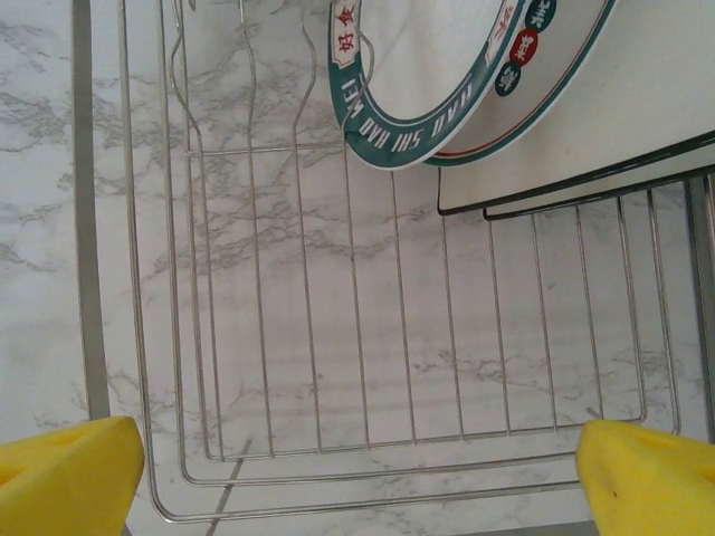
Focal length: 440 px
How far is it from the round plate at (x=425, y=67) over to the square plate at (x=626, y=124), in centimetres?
Somewhere around 10.0cm.
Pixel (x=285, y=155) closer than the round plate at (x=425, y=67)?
no
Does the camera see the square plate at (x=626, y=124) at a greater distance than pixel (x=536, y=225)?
no
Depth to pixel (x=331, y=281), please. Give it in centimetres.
30.4cm or so.
